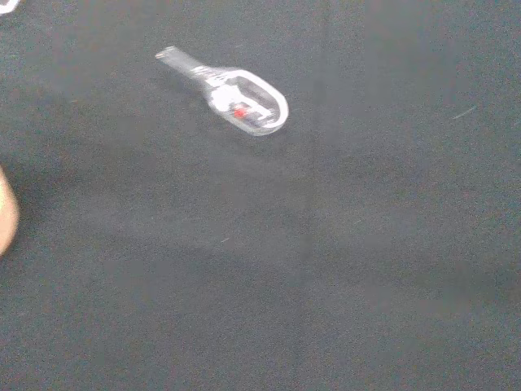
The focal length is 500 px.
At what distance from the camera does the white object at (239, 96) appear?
About 379 mm.
